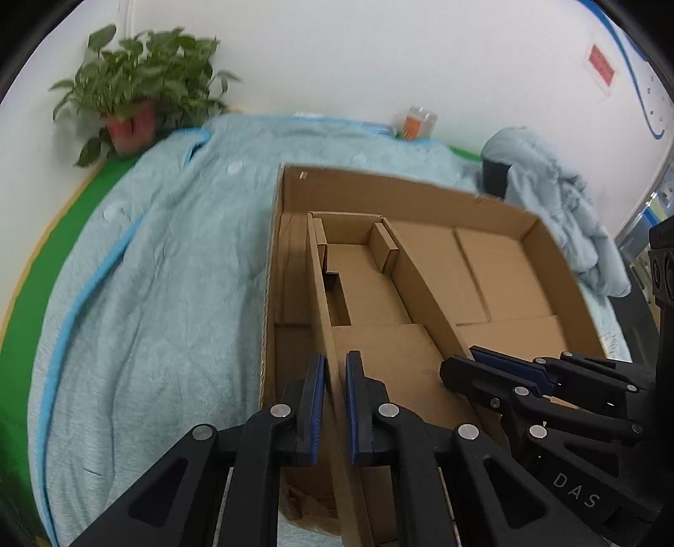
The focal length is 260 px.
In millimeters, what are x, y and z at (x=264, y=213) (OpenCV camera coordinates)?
(-104, -111, 347)

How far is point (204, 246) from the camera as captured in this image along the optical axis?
0.29 metres

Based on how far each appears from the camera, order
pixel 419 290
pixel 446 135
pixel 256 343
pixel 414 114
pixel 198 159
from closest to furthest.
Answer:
pixel 419 290, pixel 256 343, pixel 198 159, pixel 414 114, pixel 446 135

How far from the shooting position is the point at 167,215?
277 mm

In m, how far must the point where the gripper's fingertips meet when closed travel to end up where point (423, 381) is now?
0.06

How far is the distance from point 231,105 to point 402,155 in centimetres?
49.2

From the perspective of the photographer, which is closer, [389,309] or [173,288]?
[389,309]

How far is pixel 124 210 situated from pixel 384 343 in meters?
0.38

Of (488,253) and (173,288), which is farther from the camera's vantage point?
(488,253)

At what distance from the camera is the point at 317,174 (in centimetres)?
28.6

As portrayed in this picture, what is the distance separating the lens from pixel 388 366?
156 mm

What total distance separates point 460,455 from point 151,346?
27.1 cm

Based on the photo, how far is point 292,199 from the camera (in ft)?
1.01

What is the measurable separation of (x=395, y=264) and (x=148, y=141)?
25.21 inches

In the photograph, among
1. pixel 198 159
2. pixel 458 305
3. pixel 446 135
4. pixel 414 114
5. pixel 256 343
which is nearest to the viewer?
pixel 256 343

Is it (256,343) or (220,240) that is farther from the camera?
(220,240)

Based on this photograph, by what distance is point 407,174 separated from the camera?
50.1 cm

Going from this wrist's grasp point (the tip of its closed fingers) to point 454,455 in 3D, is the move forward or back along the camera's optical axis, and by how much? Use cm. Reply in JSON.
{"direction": "back", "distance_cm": 7.1}

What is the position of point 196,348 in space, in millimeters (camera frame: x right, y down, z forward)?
(-138, 56, 223)

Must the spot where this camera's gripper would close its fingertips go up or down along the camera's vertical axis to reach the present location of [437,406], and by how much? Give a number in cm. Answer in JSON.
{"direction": "down", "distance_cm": 3.5}

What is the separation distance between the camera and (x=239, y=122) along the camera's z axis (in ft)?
1.51

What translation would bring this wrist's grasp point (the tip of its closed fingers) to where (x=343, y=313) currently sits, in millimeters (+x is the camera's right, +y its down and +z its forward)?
(5, -16, 81)

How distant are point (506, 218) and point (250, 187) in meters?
0.43

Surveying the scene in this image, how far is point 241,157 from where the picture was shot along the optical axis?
0.43m

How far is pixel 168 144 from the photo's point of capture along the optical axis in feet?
1.24

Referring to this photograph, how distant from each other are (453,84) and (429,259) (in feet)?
2.14

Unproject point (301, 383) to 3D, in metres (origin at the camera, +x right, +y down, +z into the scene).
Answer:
(-0.014, 0.037, 0.099)
